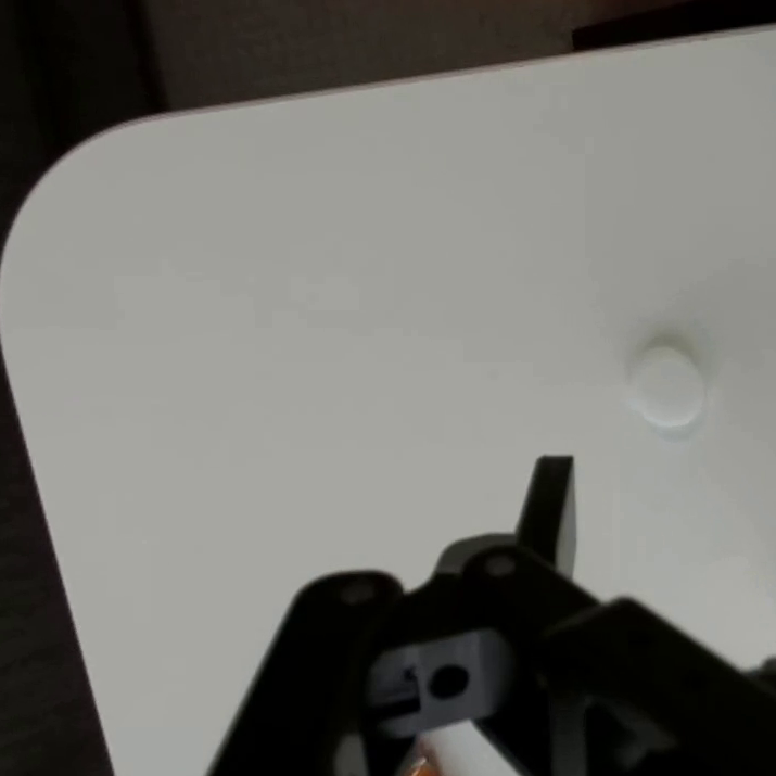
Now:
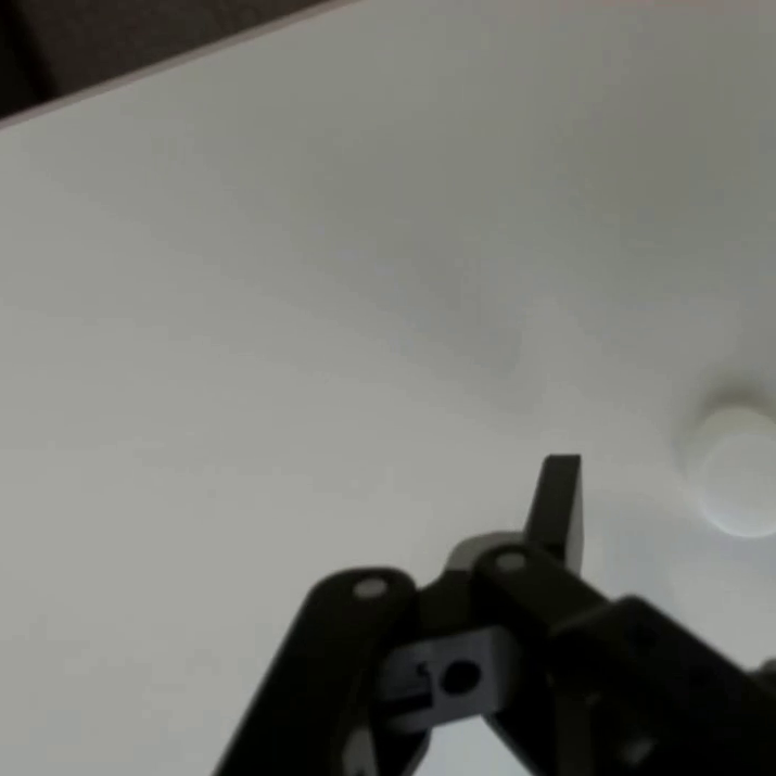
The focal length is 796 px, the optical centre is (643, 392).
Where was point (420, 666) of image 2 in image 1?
on the gripper
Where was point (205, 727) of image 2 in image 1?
[309, 499]
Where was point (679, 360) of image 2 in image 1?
[648, 313]
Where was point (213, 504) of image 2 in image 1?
[348, 354]
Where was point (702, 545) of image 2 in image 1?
[643, 428]
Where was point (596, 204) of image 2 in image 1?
[615, 213]
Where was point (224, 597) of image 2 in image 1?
[340, 415]
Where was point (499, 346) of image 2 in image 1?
[543, 286]
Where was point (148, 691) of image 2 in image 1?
[277, 469]
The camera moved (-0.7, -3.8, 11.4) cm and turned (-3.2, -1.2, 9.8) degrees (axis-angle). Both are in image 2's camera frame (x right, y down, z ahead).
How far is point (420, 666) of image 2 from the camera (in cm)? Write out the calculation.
In image 1: it moves with the camera, so can't triangulate
Estimated depth ≈ 11.1 cm
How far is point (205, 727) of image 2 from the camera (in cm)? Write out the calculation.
In image 1: (309, 499)
Lens distortion: small
With the camera's turn undone = (309, 499) rotated by (3.2, 1.2, -9.8) degrees = (350, 506)
Parallax in y = 506 − 727 = -221 px
Pixels from centre = 506 − 392 = 114 px
Depth = (focal length × move down − pixels from centre × move ahead) ÷ parallax = (796 × (-3.8) − 114 × 11.4) ÷ (-221) = (-3024.8 − 1299.6) ÷ (-221) = -4324.4 ÷ (-221) = 19.6 cm
